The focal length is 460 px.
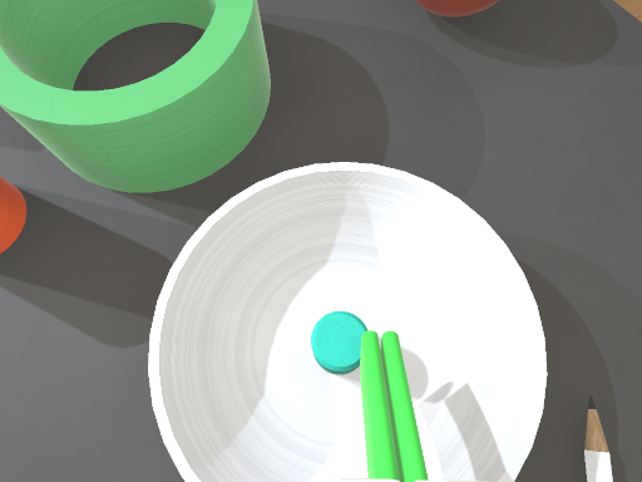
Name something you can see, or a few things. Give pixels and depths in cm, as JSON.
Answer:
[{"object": "cylinder", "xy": [337, 342], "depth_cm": 13.9}, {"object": "bowl", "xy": [373, 267], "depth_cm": 16.8}]

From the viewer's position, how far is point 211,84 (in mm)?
148

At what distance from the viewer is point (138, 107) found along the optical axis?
0.464 feet

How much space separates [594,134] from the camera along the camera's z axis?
190 mm

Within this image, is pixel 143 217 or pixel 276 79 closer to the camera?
pixel 143 217

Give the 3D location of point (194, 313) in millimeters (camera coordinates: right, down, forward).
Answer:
(-41, 23, 147)

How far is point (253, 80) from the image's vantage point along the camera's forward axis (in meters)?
0.172

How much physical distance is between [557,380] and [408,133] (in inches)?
4.31

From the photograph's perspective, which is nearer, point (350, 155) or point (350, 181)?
point (350, 181)

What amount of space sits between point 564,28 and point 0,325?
267mm

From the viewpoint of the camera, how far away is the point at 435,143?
0.624ft

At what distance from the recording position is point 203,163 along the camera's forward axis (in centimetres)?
17.8

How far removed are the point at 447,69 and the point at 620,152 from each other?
0.260ft

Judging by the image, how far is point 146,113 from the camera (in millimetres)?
141

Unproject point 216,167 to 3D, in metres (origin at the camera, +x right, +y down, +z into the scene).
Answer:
(-0.043, -0.030, 0.185)

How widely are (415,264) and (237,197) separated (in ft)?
0.219

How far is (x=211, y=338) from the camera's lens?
0.151 m

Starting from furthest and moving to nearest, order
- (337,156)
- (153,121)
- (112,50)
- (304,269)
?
(112,50)
(337,156)
(304,269)
(153,121)
